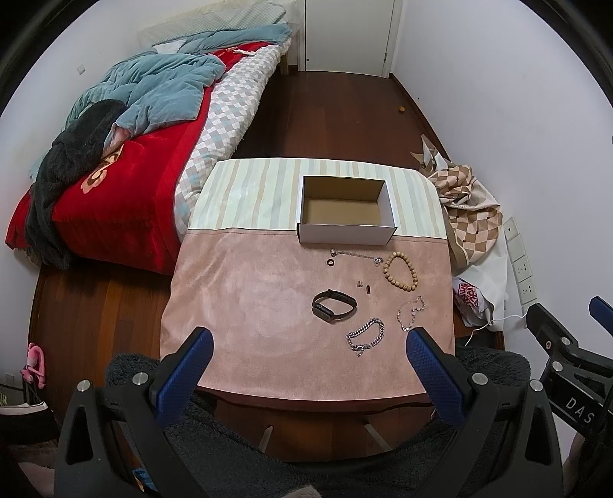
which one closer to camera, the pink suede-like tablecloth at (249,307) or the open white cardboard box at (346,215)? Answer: That's the pink suede-like tablecloth.
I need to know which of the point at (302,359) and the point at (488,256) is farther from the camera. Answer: I'd go with the point at (488,256).
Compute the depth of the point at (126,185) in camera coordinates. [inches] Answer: 18.4 inches from the camera.
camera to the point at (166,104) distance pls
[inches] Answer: The point at (166,104) sits about 21.8 inches away.
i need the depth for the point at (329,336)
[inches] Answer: 15.2 inches, roughly.
